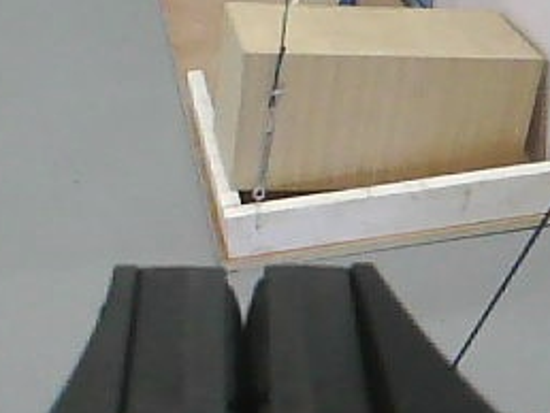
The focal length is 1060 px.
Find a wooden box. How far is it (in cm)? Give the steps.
Pixel: (395, 96)
Edge pixels: (373, 184), (379, 9)
Apparent size = √((379 − 373)² + (184 − 9)²) = 175 px
Real size ≈ 28.5 cm
Distance from the camera = focal length × real size ÷ apparent size = 1060 × 28.5 ÷ 175 = 172.6 cm
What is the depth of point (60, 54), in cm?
239.6
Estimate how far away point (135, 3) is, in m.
2.647
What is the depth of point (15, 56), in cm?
240.1
